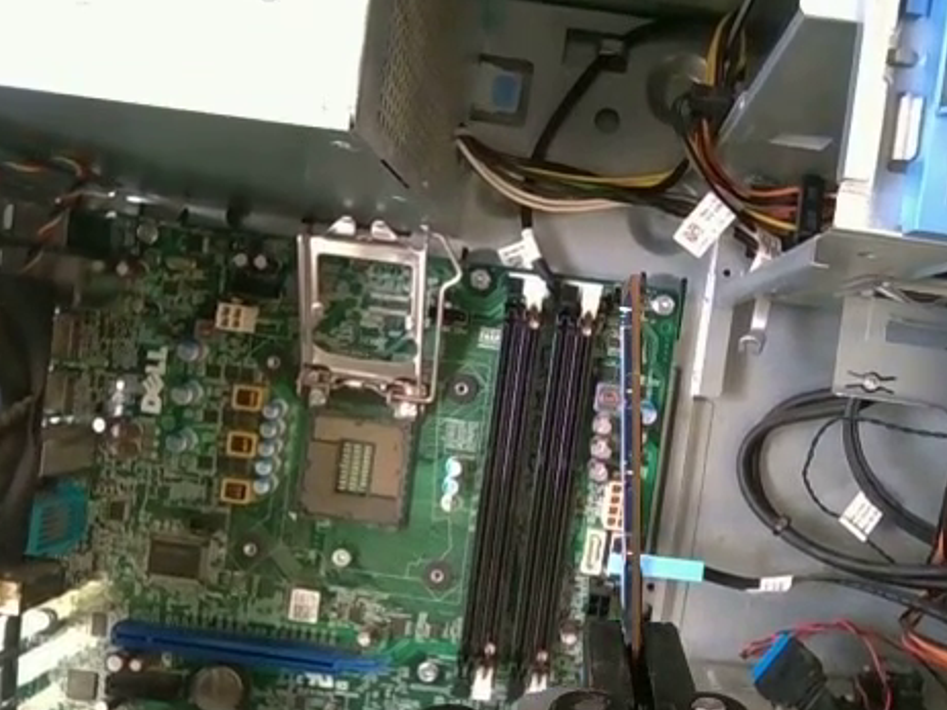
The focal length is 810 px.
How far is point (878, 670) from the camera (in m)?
0.320
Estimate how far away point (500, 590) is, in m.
0.316
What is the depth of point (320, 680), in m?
0.324
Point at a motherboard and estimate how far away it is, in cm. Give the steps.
Pixel: (318, 557)
Edge pixels: (51, 513), (607, 561)
Span in pixels = sqrt((607 - 51)**2 + (561 - 513)**2) = 558 px
True span ~ 21.5 cm
Depth = focal length * true span / span in pixels = 810 * 21.5 / 558 = 31.2 cm
